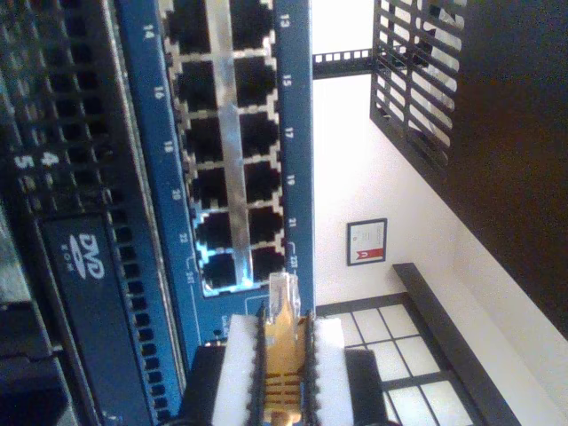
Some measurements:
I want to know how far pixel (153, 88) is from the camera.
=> 0.13 m.
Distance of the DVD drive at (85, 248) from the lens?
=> 0.14 m.
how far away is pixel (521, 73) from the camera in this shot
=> 0.32 m.
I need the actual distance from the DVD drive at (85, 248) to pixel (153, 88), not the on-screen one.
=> 0.04 m.
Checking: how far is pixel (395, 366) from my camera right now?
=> 4.38 m.
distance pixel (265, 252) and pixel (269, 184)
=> 0.02 m.
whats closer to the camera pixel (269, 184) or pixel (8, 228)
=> Pixel (8, 228).
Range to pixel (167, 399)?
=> 0.17 m.
